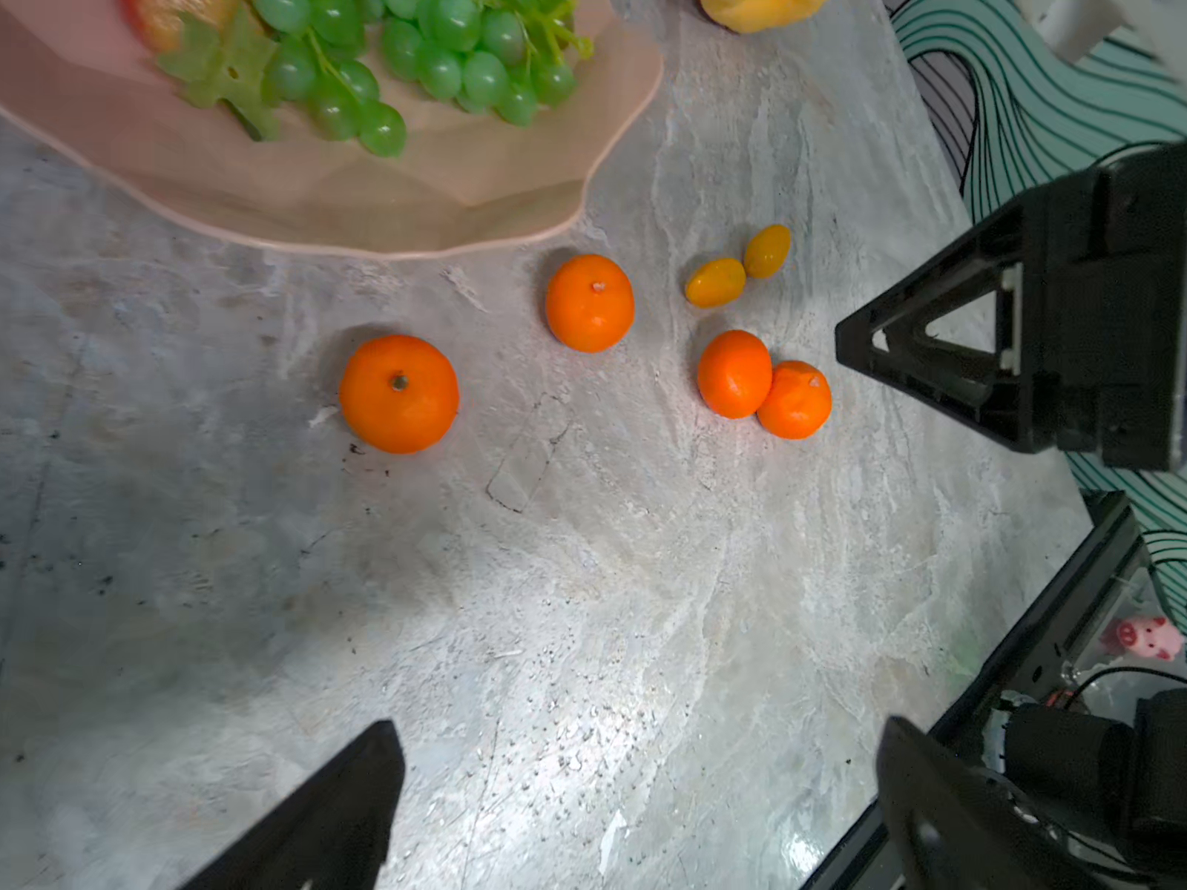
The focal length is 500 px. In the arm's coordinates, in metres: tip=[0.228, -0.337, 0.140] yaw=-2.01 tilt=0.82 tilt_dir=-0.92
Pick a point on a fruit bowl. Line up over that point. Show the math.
Fruit bowl: pixel (486, 183)
Spot straight below the gripper: (496, 661)
Offset right in the picture ~ -0.021 m
Offset up in the picture ~ 0.189 m
Picture right, in the arm's axes = (cos(yaw), sin(yaw)) = (cos(-2.01), sin(-2.01)) = (-0.425, -0.905)
Picture up, in the arm's axes = (-sin(yaw), cos(yaw)) = (0.905, -0.425)
Move = offset right * picture right + offset up * picture up = -0.021 * (-0.425, -0.905) + 0.189 * (0.905, -0.425) = (0.180, -0.061) m
Goal = tip + move = (0.228, -0.337) + (0.180, -0.061) = (0.408, -0.398) m
Length of the move = sqrt(0.180**2 + (-0.061)**2) = 0.190 m
Already lined up (within 0.02 m)? 0.190 >= 0.02, so no
